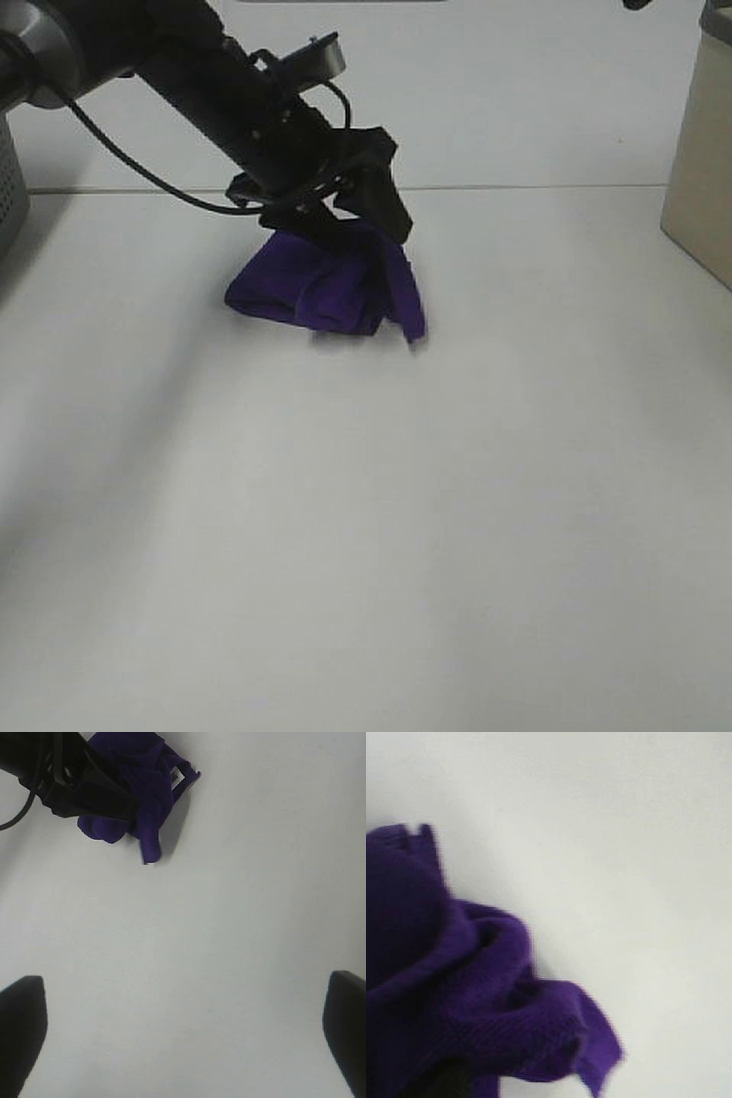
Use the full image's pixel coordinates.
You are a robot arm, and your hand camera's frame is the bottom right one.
What vertical jog, in the gripper's frame, puts the fingertips in line with the towel at (384, 952)? Measure in mm. Reply in plain English.
Go 22 millimeters up.

How much farther forward along the gripper's pointing direction is the towel at (384, 952) than the fingertips? Measure in mm. Reply in plain English.
That'd be 37 millimeters.

left or right for the towel at (384, 952)
Reply in plain English.
For the towel at (384, 952), it's left.

